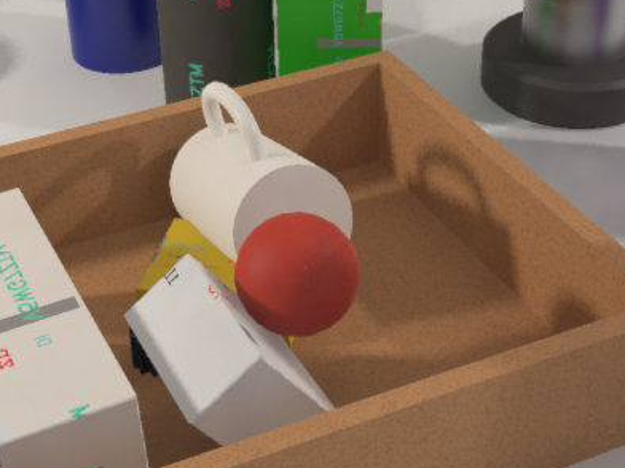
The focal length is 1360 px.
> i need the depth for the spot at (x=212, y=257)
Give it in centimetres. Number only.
75.7
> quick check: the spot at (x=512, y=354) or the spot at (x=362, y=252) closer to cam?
spot at (x=512, y=354)
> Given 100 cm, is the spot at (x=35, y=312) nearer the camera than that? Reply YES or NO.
YES
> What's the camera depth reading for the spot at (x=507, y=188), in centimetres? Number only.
74.7
